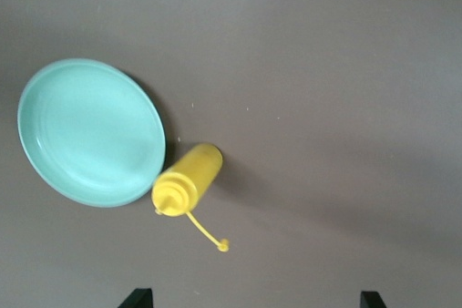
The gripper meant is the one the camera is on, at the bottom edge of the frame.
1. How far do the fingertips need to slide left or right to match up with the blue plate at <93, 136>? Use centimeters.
24.9 centimeters to the left
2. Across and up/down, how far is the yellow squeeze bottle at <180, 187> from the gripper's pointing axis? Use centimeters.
8.9 centimeters to the left and 2.1 centimeters up
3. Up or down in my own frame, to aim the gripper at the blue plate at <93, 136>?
up
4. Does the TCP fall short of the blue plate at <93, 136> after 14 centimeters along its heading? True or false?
true
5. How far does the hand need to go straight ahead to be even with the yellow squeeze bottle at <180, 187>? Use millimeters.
around 191 millimeters
